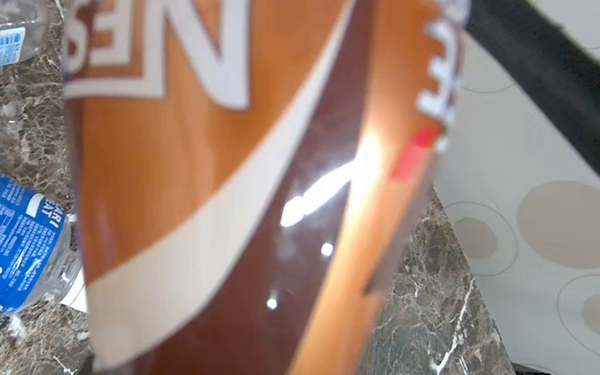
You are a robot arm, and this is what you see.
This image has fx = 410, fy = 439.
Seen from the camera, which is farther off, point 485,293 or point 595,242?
point 485,293
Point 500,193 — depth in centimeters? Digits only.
65
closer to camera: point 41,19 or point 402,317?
point 41,19
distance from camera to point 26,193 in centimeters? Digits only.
20
